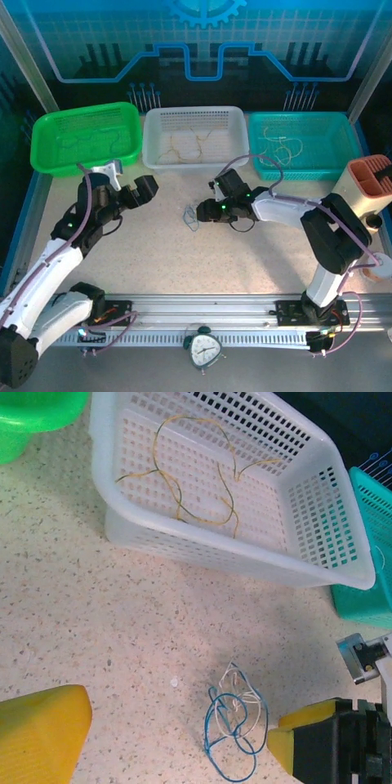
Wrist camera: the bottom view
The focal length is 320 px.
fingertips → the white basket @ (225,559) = 24.4 centimetres
